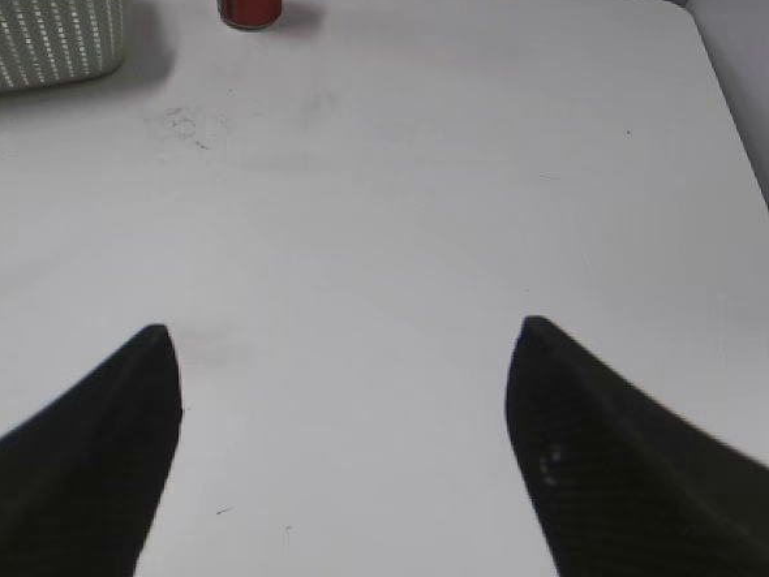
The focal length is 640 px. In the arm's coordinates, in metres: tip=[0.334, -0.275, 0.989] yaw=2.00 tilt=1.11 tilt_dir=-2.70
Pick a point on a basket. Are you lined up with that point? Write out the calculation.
Basket: at (26, 30)
Where the gripper would land if lowered vertically: below the image
Gap right in the image ≈ -0.208 m
Gap up in the image ≈ 0.323 m
Image right, in the arm's axes = (cos(yaw), sin(yaw)) = (cos(2.00), sin(2.00)) = (-0.416, 0.909)
Image up, in the arm's axes = (-sin(yaw), cos(yaw)) = (-0.909, -0.416)
Move = gap right × image right + gap up × image up = -0.208 × (-0.416, 0.909) + 0.323 × (-0.909, -0.416) = (-0.207, -0.323) m
Target = tip + move = (0.334, -0.275) + (-0.207, -0.323) = (0.127, -0.598) m
Length of the move = √((-0.207)² + (-0.323)²) = 0.384 m
Lined up (within 0.02 m)? 0.384 ≥ 0.02, so no
